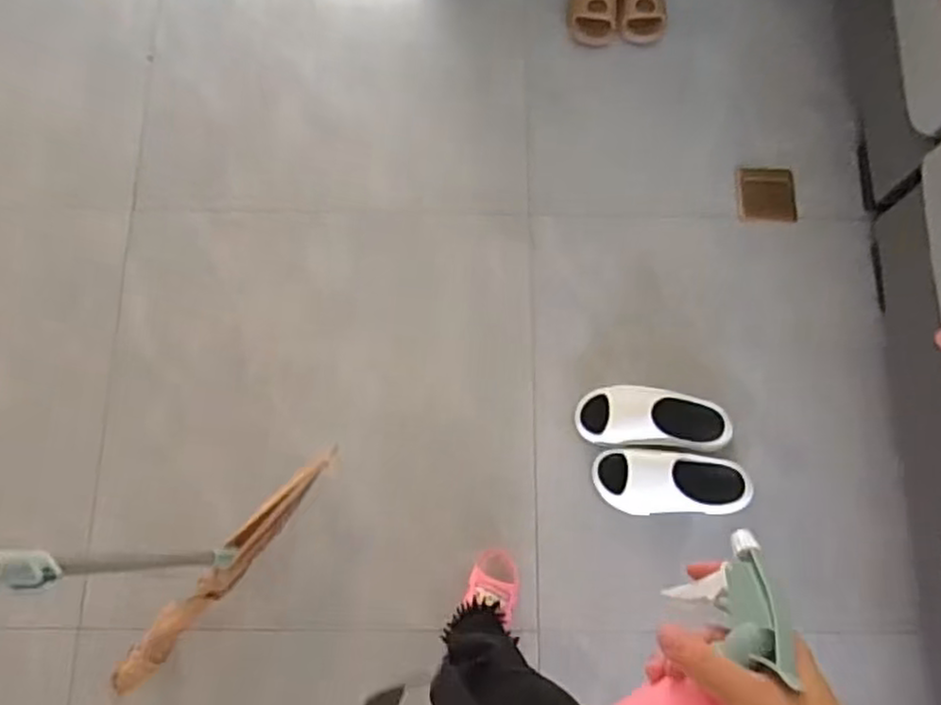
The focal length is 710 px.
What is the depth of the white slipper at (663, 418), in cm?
128.6
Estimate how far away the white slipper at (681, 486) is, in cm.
125.5
